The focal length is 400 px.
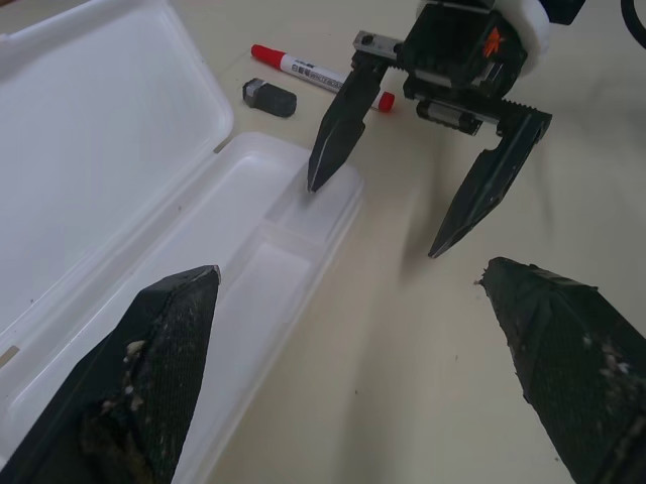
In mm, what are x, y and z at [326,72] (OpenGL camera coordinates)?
(4, 138, -311)

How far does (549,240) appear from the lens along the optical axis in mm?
238

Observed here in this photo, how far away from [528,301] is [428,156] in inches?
8.17

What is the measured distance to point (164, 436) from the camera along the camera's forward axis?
6.7cm

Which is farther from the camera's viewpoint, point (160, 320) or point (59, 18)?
point (59, 18)

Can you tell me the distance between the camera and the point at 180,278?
0.292ft

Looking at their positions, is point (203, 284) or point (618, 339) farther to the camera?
point (203, 284)

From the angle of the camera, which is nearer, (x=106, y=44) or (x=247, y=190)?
(x=106, y=44)

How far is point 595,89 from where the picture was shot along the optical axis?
0.34m

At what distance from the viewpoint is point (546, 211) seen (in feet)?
0.83

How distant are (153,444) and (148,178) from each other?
0.18 metres

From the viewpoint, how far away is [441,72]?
170 mm

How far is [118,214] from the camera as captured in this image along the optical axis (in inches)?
7.94

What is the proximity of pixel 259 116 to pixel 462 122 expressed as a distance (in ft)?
0.50

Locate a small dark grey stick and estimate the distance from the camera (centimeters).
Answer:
(271, 97), 28.2 centimeters

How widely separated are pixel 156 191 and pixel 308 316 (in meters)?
0.11

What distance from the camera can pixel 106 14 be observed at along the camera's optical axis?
0.590 ft

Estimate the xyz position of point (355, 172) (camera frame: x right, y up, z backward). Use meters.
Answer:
(0.022, 0.049, -0.260)
